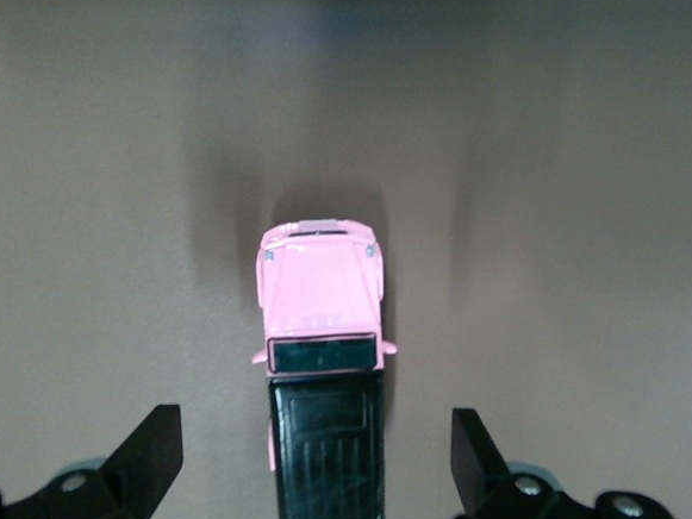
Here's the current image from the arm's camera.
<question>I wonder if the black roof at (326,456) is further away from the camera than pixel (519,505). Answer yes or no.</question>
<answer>yes</answer>
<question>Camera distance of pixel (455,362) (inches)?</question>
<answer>8.7 in</answer>
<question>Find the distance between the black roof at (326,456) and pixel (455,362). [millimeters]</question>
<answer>83 mm</answer>
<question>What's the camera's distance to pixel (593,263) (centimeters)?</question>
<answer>21.5 cm</answer>
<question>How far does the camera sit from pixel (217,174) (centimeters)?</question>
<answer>19.1 cm</answer>
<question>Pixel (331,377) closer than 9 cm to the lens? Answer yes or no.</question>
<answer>no</answer>
